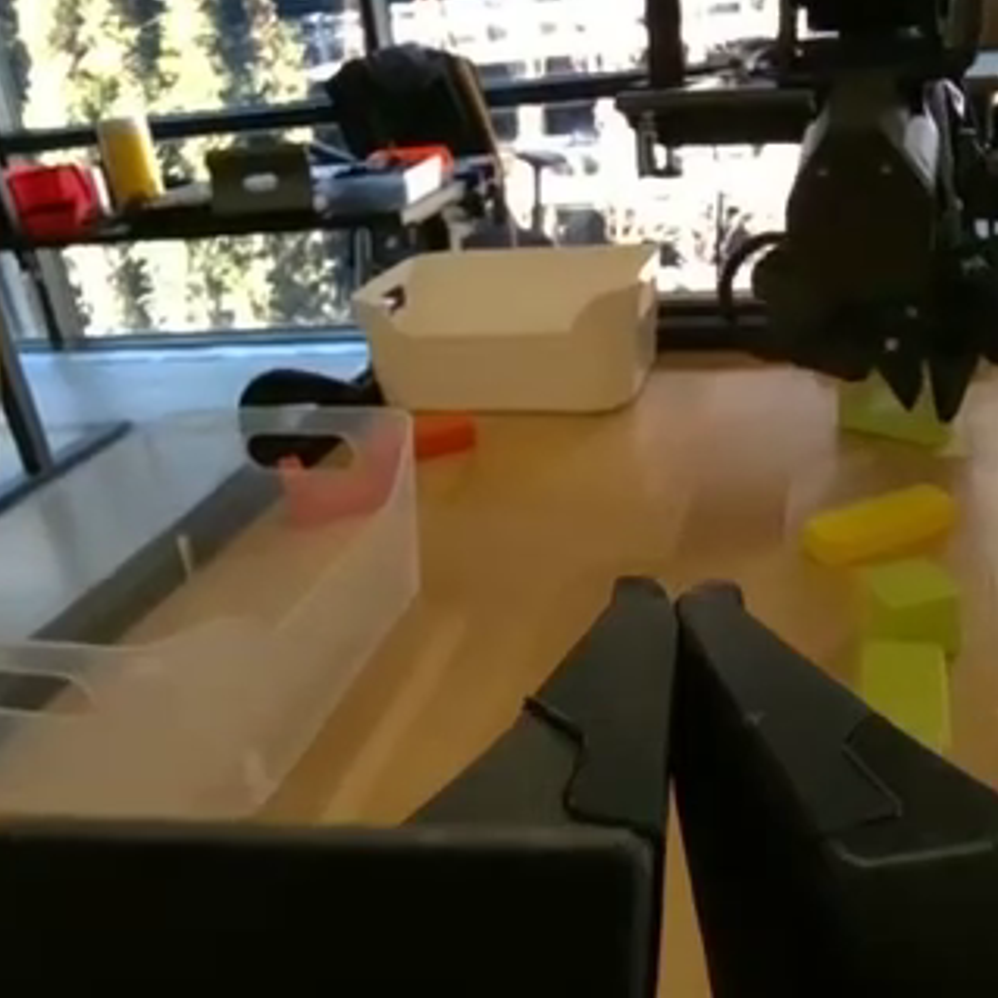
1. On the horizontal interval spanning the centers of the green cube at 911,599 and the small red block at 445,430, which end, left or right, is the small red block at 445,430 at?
left
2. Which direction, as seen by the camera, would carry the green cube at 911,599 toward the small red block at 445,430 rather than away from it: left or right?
left
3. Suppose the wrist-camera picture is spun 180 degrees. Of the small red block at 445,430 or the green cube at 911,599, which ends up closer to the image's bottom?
the small red block
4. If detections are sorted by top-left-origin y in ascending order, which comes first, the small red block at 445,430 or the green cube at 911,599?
the small red block
